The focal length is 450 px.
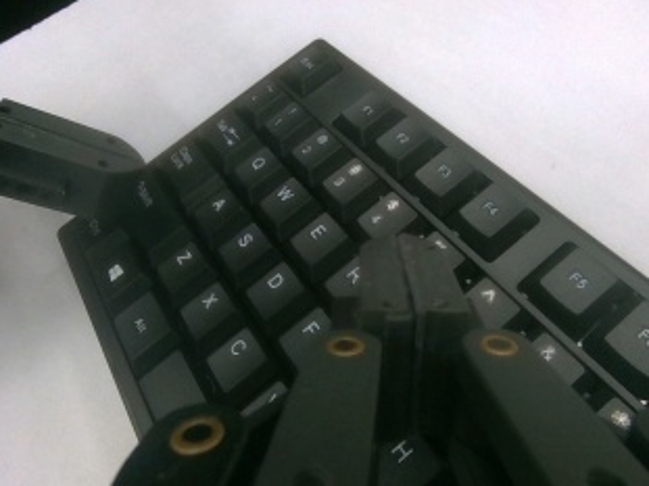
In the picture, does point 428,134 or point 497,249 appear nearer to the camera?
point 497,249

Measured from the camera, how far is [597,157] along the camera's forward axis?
0.14 meters

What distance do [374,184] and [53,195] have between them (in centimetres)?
9.5

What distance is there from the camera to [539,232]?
11.7cm

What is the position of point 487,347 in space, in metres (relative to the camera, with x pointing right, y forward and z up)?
(0.025, 0.067, -0.016)

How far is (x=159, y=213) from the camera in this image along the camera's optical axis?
16.0cm

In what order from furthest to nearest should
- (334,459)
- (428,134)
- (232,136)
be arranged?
(232,136), (428,134), (334,459)

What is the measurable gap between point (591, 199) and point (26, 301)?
0.686 feet

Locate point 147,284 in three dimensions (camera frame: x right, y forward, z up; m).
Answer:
(-0.056, 0.148, -0.013)

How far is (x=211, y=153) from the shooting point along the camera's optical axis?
17.0 centimetres

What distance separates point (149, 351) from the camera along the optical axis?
136 millimetres

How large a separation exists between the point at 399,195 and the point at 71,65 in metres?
0.22

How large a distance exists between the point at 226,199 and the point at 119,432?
8.1 cm

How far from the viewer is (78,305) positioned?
0.17 metres

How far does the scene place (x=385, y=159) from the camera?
143 mm

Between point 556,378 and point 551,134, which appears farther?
point 551,134

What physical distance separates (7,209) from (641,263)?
252mm

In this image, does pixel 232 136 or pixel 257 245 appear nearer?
pixel 257 245

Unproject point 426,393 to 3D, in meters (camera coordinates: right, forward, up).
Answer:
(0.018, 0.076, -0.026)

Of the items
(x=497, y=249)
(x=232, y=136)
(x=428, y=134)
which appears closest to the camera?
(x=497, y=249)

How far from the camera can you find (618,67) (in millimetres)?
161

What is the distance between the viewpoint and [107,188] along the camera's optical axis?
0.14 meters

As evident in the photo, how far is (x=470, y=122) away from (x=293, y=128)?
0.07 m
